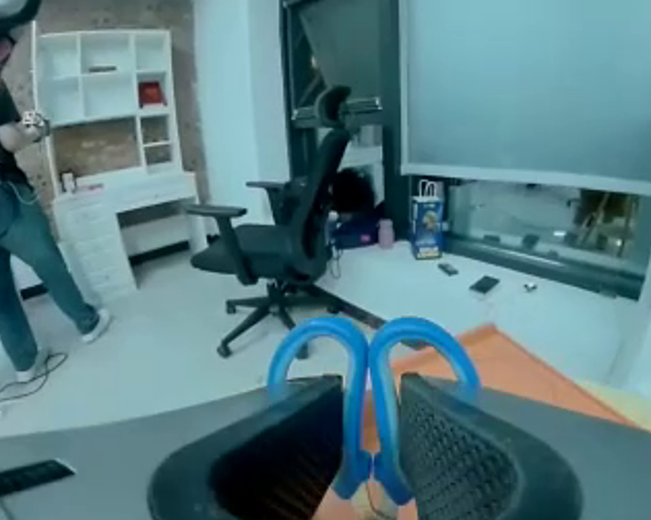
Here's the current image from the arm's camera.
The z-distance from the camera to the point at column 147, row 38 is 1.99 metres.
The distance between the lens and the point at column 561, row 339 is 0.81 metres.
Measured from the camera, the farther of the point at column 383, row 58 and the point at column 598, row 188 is the point at column 383, row 58.
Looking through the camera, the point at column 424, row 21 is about 1.15 metres away.
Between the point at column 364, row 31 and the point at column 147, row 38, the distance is 1.77 metres.
